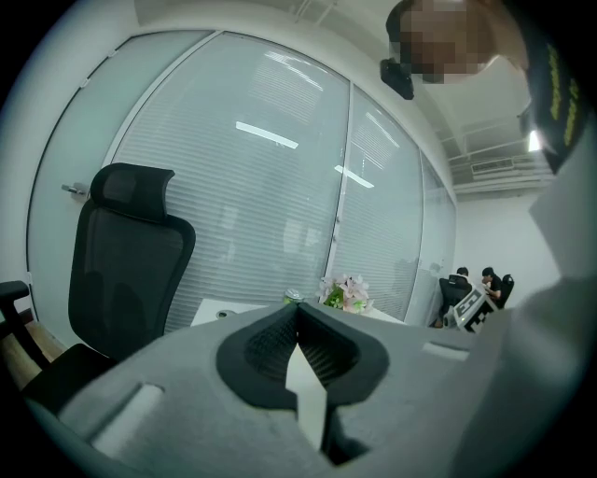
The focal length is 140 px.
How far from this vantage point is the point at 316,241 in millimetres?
653

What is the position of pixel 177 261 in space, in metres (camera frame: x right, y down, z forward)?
(-0.337, 0.069, 0.316)

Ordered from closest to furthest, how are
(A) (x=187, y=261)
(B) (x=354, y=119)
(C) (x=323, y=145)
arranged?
(A) (x=187, y=261) → (C) (x=323, y=145) → (B) (x=354, y=119)

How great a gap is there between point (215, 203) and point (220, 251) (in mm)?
186

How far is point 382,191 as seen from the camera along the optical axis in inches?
33.42

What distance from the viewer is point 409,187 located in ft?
3.361

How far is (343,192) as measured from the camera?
69.9 cm

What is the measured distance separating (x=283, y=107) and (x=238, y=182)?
1.544 feet

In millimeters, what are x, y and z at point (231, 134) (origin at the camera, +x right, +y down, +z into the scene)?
(-284, -431, 484)

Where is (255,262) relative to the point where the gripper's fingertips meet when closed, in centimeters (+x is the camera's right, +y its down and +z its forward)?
(-18.5, 5.0, 43.6)

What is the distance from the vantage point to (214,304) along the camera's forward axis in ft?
1.321

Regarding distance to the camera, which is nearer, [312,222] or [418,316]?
[312,222]

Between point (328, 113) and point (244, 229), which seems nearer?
point (244, 229)

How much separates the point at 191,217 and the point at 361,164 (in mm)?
917

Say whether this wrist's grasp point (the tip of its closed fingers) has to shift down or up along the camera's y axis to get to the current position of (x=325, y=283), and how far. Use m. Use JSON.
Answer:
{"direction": "down", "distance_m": 0.097}

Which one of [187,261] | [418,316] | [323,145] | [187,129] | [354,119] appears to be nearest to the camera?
[187,261]

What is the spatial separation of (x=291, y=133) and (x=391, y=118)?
1216mm

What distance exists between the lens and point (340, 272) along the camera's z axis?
2.322 ft

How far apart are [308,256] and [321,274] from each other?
4.71 inches

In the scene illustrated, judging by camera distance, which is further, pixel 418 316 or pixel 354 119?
pixel 418 316

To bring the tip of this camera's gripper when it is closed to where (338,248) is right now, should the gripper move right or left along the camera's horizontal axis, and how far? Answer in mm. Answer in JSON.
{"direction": "right", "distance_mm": 188}

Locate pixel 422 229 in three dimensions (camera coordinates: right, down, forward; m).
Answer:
(1.231, -0.078, 1.149)

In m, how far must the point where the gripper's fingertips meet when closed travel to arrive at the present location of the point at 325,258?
0.575

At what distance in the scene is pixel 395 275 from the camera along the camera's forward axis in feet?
3.109

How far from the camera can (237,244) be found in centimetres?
51.8

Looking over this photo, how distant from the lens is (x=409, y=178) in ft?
3.415

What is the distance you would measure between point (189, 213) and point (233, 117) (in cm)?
46.0
